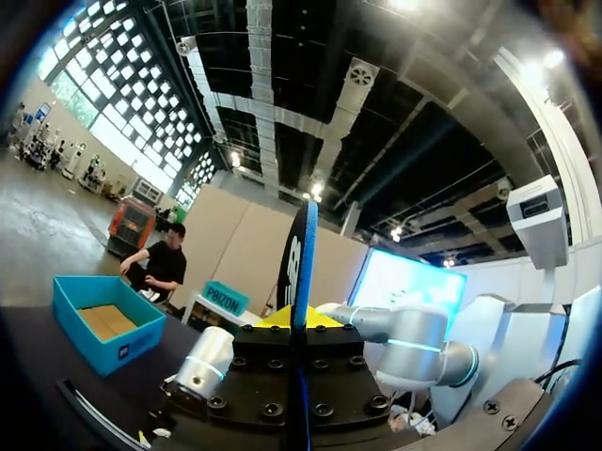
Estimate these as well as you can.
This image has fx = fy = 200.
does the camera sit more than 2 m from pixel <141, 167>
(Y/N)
Y
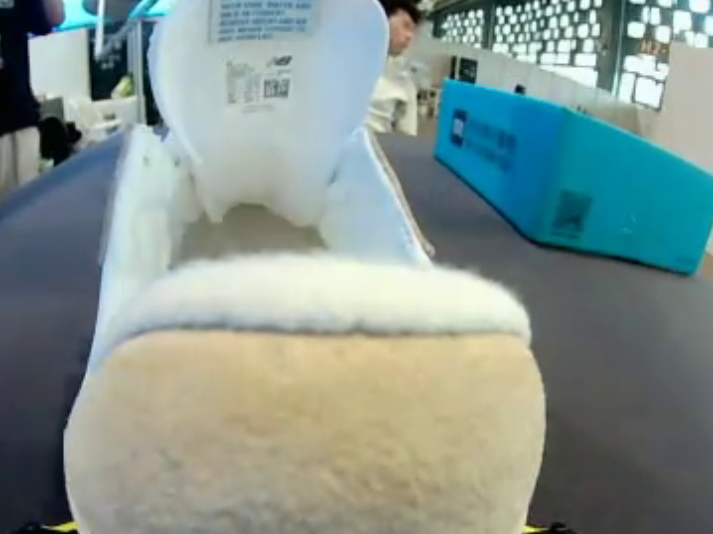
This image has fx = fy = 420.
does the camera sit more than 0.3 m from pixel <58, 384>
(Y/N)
N
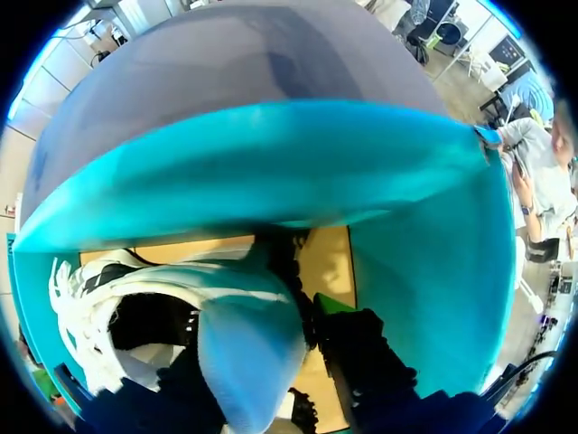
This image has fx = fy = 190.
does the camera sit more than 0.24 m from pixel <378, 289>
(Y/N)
N
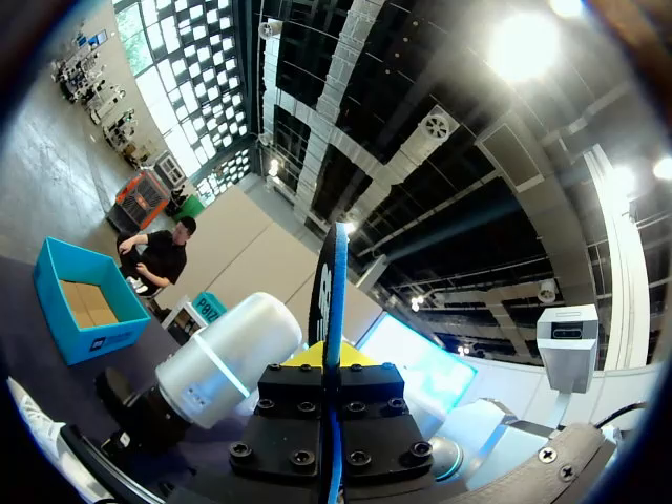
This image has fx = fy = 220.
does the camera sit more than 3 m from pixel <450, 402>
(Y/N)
N
